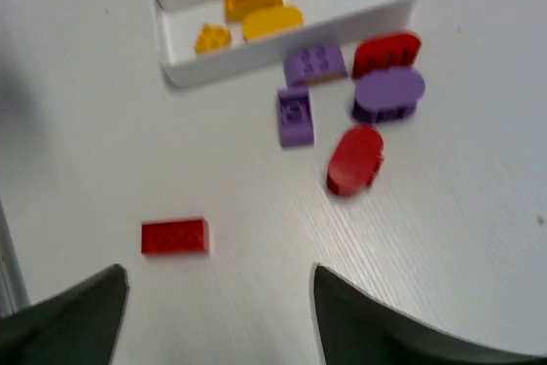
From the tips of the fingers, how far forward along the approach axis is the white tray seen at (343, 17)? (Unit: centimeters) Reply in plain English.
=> 31.3 centimeters ahead.
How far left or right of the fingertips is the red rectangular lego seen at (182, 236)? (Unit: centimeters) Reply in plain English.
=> Maybe 4.6 centimeters left.
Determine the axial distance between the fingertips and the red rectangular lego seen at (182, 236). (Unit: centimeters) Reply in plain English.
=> 14.9 centimeters in the pointing direction.
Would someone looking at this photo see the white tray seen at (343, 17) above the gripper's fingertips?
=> Yes.
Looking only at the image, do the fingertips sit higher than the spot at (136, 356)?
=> Yes.
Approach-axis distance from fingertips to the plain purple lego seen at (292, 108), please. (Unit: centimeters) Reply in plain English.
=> 25.6 centimeters from the fingertips.
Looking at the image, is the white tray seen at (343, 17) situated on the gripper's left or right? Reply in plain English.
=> That's right.
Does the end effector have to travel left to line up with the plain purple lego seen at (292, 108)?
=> no
